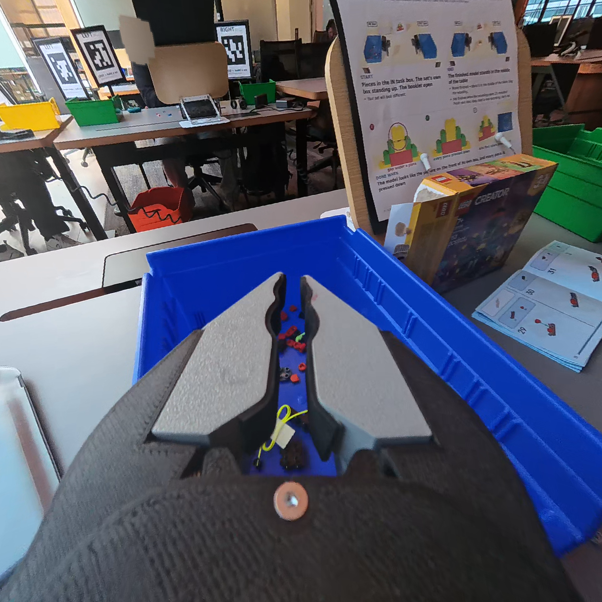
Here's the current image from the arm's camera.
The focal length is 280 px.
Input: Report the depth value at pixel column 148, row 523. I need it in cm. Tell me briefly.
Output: The depth is 4.6 centimetres.
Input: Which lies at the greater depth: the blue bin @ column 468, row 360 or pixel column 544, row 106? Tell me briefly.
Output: Pixel column 544, row 106 lies farther out.
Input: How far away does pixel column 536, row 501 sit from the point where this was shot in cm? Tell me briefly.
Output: Maybe 16.4 centimetres.
